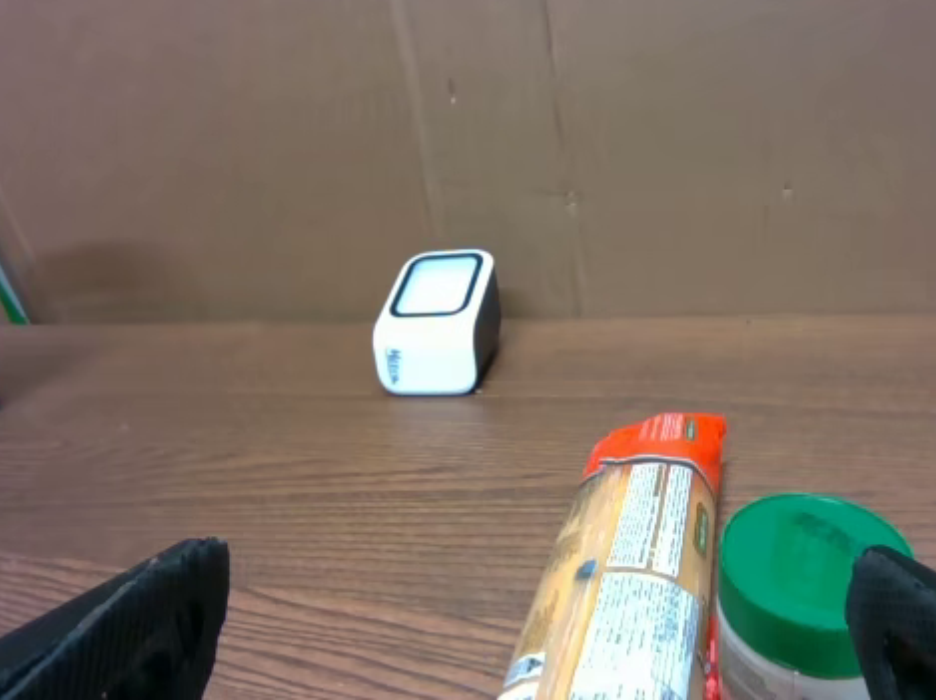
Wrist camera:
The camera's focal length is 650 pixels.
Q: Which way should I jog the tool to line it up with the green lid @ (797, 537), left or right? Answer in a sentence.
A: I'm going with right.
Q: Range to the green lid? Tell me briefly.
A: About 237mm from the camera.
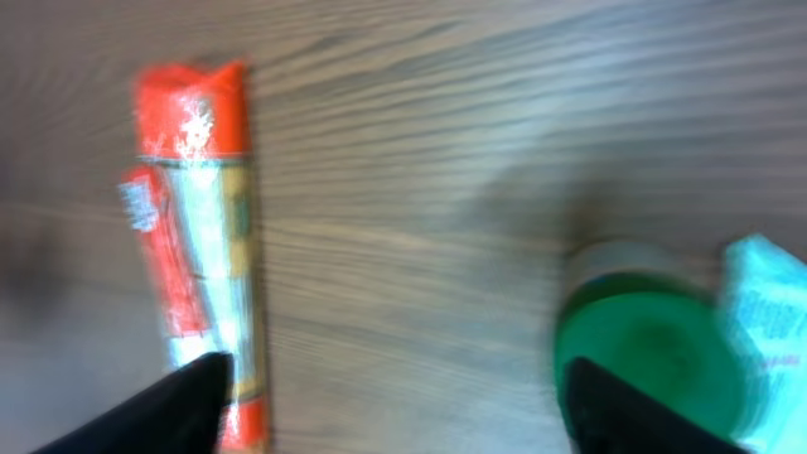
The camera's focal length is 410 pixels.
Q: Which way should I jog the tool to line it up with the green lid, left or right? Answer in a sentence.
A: I'm going with right.
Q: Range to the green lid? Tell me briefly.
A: About 141mm from the camera.
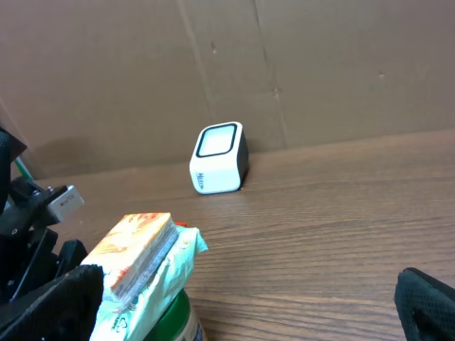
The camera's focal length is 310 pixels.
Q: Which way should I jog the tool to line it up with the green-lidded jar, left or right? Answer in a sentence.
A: I'm going with left.
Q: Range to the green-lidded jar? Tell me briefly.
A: About 232mm from the camera.
